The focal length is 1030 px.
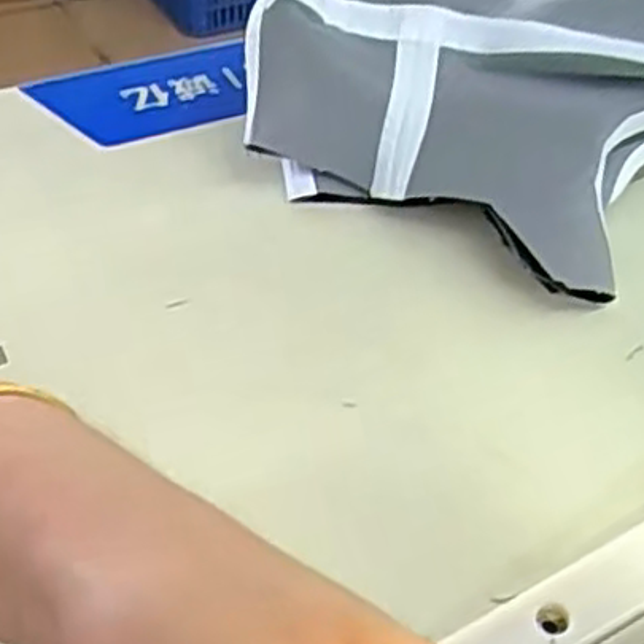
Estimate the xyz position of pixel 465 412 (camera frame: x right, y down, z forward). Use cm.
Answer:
(6.6, 4.2, 47.0)

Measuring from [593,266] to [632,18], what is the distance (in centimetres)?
15.1

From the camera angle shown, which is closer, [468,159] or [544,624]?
[544,624]

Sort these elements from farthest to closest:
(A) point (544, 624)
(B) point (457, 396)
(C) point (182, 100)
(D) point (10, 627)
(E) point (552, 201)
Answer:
1. (C) point (182, 100)
2. (E) point (552, 201)
3. (B) point (457, 396)
4. (A) point (544, 624)
5. (D) point (10, 627)

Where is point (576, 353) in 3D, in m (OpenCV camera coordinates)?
(0.122, 0.015, 0.492)

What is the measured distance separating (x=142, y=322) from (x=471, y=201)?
178 mm

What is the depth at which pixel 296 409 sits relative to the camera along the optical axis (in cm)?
46.0

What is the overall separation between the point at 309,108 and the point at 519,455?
22.0 centimetres

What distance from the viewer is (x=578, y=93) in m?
0.554

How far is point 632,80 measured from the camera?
0.548 metres

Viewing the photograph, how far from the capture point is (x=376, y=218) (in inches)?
21.77

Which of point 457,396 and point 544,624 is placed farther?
point 457,396

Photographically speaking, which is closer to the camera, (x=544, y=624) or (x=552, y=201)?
(x=544, y=624)

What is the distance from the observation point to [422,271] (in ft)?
1.740

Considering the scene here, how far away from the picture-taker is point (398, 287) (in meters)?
0.520

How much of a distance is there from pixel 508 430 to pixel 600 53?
8.85 inches

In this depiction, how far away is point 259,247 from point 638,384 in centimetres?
20.0

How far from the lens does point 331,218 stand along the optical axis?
1.812 ft

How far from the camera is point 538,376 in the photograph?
48.3 cm

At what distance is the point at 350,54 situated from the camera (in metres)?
0.560

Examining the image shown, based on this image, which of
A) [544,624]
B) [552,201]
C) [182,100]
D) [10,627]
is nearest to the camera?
[10,627]

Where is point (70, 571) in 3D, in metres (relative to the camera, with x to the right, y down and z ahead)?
(-0.048, 0.048, 0.198)

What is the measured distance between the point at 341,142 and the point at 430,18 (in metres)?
0.087
